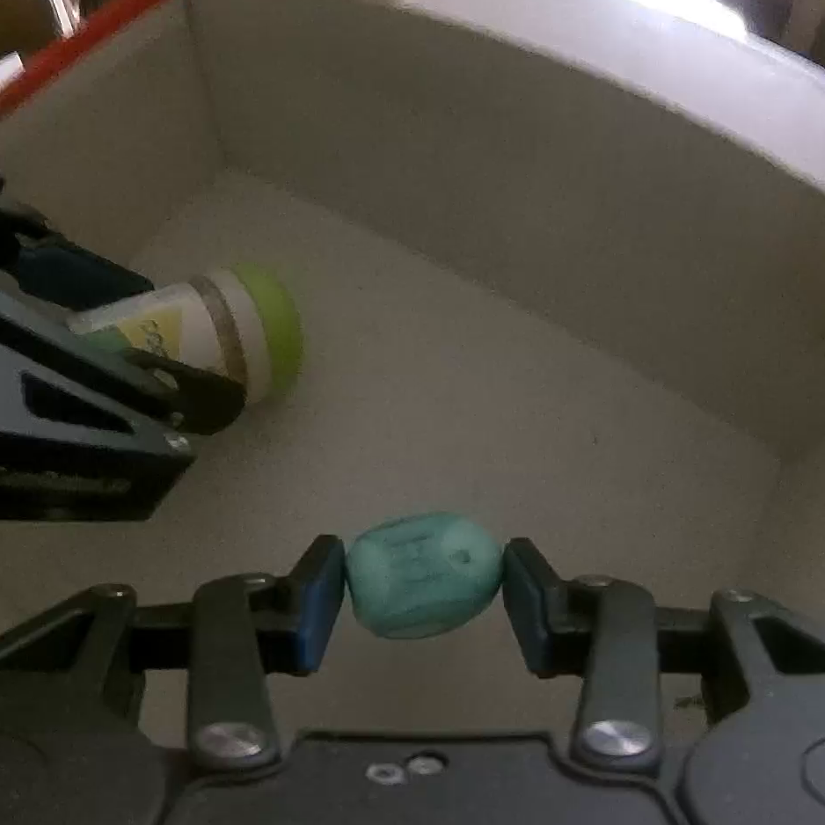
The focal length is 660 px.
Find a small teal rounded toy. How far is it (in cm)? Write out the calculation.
Location: (423, 573)
Edges: (349, 590), (501, 560)
Span in the image = √((501 - 349)² + (590 - 560)²) = 155 px
Actual span ≈ 3.0 cm
Distance from the camera = focal length × actual span / span in the image = 660 × 3.0 / 155 = 12.8 cm
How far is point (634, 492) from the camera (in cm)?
20.7
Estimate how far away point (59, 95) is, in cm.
17.1
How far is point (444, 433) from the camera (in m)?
0.217
